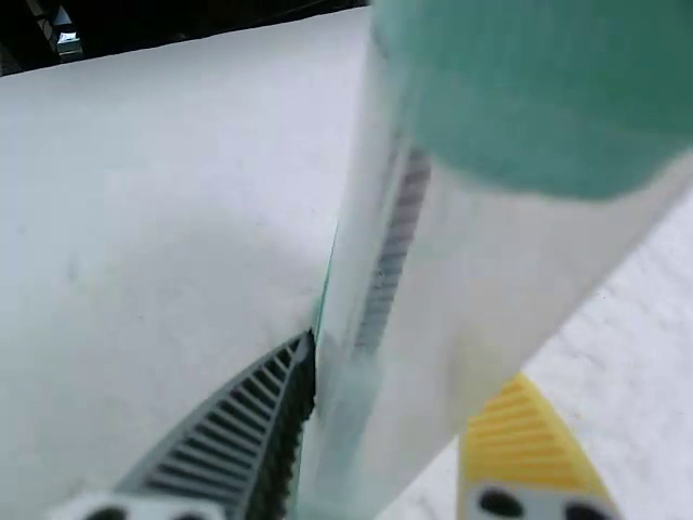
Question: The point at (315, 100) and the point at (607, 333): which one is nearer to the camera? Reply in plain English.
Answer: Closer: the point at (607, 333)

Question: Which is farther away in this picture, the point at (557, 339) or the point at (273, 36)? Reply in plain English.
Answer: The point at (273, 36) is more distant.

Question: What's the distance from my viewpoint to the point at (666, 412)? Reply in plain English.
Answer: Somewhere near 22.6 cm.

